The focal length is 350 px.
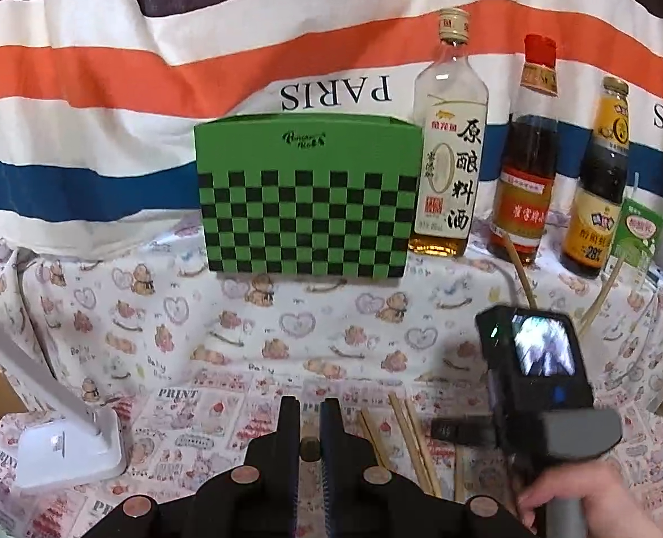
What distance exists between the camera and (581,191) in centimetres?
32.0

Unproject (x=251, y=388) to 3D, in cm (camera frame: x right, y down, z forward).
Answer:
(-8.8, 13.1, 35.9)

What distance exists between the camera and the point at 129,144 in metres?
0.28

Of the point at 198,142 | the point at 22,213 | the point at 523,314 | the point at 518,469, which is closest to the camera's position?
the point at 518,469

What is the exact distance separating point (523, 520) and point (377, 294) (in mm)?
235

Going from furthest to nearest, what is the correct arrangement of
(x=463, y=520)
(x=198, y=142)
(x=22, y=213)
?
(x=22, y=213) > (x=198, y=142) > (x=463, y=520)

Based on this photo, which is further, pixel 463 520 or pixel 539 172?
pixel 539 172

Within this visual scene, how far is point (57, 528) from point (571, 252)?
61.1 cm

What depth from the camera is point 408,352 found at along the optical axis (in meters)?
0.37

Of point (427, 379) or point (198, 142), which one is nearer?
point (198, 142)

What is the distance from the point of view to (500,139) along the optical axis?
318mm

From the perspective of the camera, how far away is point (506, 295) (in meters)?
0.33

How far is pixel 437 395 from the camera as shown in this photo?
36.3cm

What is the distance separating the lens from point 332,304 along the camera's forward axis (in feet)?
1.10

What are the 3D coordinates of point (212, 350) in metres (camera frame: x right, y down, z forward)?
(-0.131, 0.089, 0.361)

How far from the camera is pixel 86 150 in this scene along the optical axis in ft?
0.88

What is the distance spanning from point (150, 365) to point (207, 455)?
15.2 centimetres

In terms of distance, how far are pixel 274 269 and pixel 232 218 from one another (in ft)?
0.19

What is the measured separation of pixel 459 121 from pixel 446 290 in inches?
6.42

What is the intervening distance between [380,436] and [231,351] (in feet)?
0.60

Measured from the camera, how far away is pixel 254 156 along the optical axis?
0.820ft

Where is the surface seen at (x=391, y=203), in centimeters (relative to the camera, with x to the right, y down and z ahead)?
(4.7, -5.2, 26.9)

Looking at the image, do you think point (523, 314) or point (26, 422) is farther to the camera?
point (26, 422)
